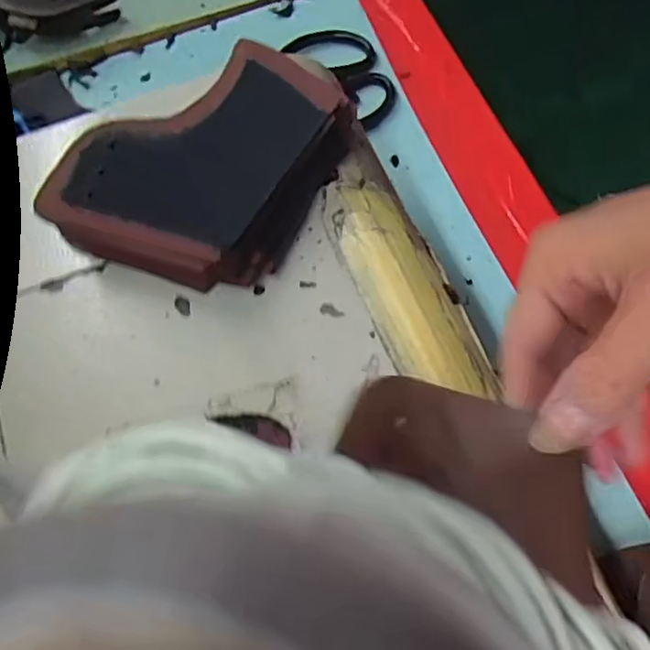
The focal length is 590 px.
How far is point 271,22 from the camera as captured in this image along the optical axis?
52.3 cm

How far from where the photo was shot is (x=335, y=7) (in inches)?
20.31

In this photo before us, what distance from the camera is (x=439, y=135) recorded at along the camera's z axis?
0.48m

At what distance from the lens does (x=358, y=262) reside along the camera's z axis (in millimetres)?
281

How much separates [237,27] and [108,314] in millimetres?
355

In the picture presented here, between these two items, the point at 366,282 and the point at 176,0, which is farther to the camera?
the point at 176,0

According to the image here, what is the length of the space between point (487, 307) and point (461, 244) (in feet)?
0.17

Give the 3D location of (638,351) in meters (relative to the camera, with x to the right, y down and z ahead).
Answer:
(0.094, 0.008, 0.178)

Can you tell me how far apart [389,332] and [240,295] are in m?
0.07

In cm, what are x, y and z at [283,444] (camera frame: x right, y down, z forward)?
(-1.8, 5.0, 25.0)

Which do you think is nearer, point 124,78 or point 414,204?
point 414,204

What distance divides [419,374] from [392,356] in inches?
0.57

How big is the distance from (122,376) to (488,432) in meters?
0.16

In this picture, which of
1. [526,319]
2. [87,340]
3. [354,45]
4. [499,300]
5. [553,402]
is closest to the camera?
[553,402]

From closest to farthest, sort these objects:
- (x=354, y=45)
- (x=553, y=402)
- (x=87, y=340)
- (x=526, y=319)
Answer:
(x=553, y=402)
(x=526, y=319)
(x=87, y=340)
(x=354, y=45)

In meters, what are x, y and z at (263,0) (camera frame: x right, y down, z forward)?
(-0.055, -0.289, 0.529)

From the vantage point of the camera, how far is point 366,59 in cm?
49.9

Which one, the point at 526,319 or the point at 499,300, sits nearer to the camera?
the point at 526,319

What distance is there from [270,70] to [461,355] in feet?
0.53

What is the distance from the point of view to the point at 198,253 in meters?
0.25

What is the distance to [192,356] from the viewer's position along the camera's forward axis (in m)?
0.27

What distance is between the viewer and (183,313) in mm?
277

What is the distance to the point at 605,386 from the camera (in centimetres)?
18.4
